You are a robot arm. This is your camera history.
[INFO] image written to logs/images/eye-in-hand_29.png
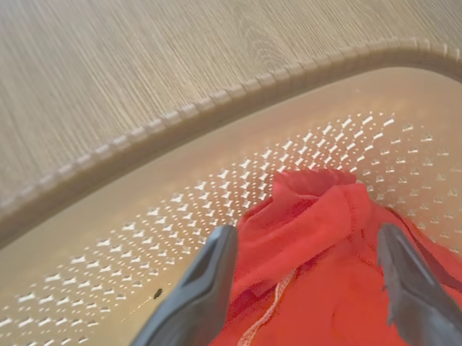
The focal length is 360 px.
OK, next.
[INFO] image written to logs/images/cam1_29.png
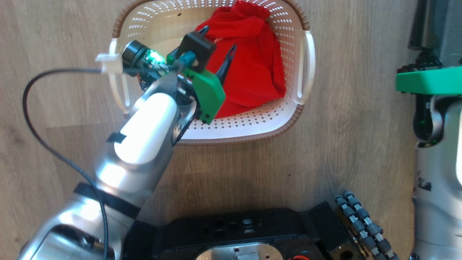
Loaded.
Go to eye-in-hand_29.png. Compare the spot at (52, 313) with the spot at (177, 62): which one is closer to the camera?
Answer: the spot at (52, 313)
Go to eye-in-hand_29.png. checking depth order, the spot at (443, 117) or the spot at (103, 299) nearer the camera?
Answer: the spot at (443, 117)
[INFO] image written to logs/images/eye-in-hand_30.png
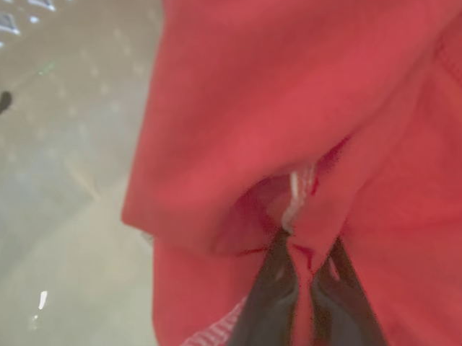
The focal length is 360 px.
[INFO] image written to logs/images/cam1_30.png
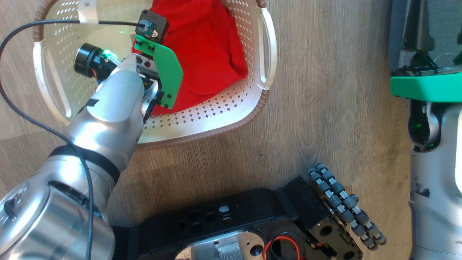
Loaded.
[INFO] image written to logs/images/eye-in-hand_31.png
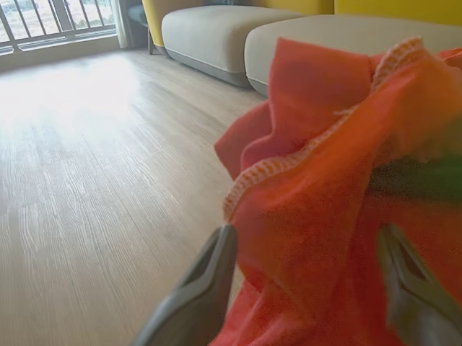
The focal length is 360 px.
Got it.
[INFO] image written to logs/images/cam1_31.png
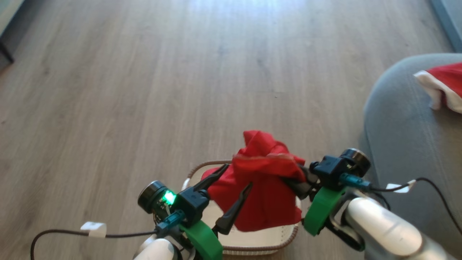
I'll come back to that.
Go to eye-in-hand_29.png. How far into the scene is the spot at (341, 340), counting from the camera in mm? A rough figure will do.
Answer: approx. 186 mm
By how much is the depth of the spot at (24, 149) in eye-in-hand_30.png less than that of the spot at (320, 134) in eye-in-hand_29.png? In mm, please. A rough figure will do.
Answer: 41 mm
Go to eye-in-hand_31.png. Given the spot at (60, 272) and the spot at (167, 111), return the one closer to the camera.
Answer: the spot at (60, 272)
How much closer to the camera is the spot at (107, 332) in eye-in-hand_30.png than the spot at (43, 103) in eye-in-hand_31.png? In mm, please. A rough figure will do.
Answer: 2175 mm
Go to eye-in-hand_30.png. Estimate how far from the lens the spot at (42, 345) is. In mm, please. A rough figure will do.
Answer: approx. 156 mm
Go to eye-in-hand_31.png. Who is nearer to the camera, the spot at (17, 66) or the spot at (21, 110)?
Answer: the spot at (21, 110)
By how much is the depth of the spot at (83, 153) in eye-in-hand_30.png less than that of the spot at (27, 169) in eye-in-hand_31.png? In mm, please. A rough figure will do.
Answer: 1413 mm
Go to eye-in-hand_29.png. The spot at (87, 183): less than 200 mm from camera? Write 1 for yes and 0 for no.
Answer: 1
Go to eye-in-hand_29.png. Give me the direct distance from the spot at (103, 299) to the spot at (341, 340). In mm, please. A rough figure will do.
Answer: approx. 139 mm
